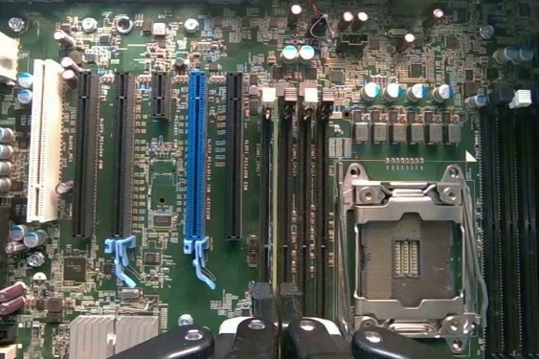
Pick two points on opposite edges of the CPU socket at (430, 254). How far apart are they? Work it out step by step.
Actual span: about 6.8 cm
Edges: (354, 264), (476, 249)
Span in the image = sqrt((476 - 354)^2 + (264 - 249)^2) = 123 px
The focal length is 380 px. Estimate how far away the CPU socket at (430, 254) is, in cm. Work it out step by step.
Distance from the camera = focal length * actual span / span in the image = 380 * 6.8 / 123 = 21.0 cm
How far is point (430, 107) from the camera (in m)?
0.215
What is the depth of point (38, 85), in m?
0.198
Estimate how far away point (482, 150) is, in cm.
21.3
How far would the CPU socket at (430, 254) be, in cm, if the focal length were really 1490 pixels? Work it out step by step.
Distance from the camera = focal length * actual span / span in the image = 1490 * 6.8 / 123 = 82.4 cm
